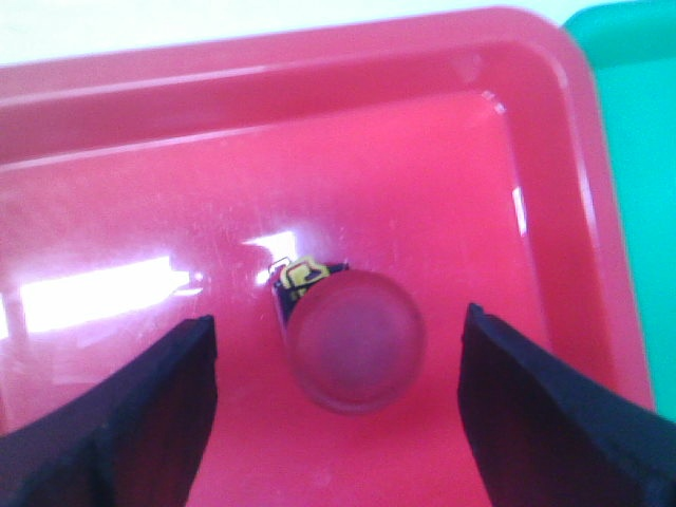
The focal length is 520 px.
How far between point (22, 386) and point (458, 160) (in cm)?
18.9

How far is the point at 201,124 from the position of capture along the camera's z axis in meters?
0.198

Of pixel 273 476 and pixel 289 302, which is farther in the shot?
pixel 273 476

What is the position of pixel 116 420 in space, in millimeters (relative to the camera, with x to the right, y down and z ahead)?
(-30, 26, 71)

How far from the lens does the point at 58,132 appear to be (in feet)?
0.598

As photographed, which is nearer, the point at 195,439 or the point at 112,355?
the point at 195,439

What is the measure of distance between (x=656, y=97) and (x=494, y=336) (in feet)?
0.688

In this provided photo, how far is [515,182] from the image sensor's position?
0.227m

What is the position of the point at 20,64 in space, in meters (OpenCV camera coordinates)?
(-0.102, -0.053, 0.167)

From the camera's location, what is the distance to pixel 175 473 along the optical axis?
0.091 m

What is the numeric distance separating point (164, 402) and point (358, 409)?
0.064 meters

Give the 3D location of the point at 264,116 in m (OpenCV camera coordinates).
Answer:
(-0.029, -0.045, 0.204)

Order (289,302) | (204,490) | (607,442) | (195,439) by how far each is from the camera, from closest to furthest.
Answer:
(607,442) < (195,439) < (289,302) < (204,490)

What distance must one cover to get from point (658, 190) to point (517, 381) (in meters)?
0.203

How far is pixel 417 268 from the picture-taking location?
8.54 inches

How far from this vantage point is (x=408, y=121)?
219mm

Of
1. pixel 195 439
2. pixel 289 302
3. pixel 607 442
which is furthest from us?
pixel 289 302

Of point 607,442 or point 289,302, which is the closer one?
point 607,442

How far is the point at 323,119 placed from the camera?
8.37 inches

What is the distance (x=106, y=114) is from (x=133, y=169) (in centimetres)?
2.4

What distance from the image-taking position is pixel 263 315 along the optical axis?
0.668 ft

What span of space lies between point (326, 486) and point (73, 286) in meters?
0.123

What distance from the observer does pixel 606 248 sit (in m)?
0.203
